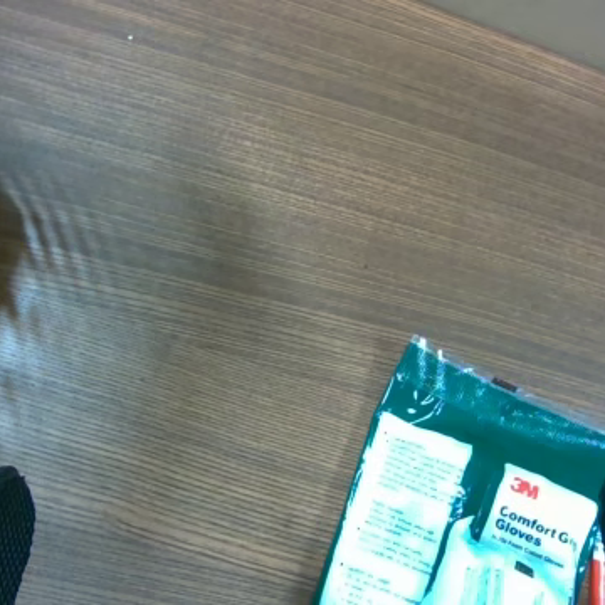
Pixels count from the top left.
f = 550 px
Q1. How far to go forward till I'm level with the green package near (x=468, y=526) (centimeters)? Leave out the unit.
A1. 13.1

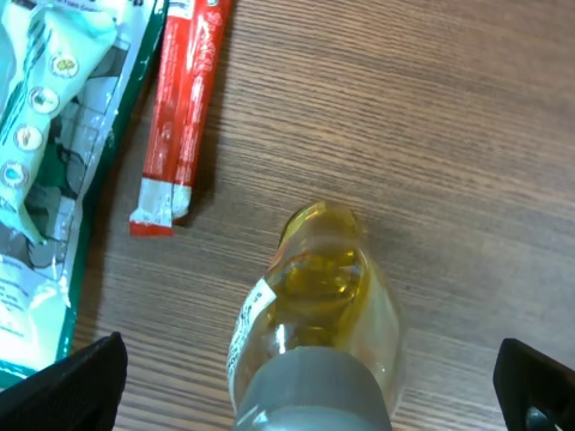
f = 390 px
Q2. How far to go forward till I'm level with the red packet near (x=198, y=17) (centimeters)? Leave out the unit.
A2. 14.6

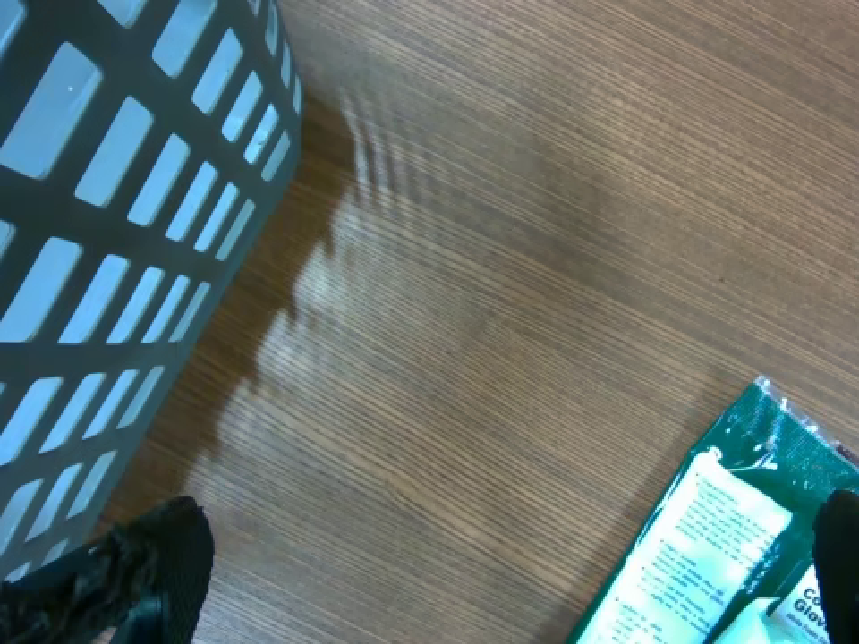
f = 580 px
Q3. How far to go forward till I'm level with the green package (centimeters)? Leave out the unit.
A3. 11.7

